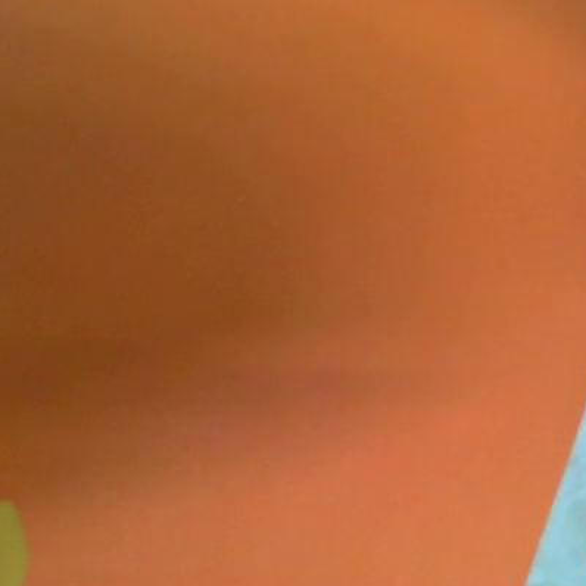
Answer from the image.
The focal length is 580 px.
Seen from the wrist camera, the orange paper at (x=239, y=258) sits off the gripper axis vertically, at 33 mm up.
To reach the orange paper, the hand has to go left.
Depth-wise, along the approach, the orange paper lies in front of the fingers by 40 mm.
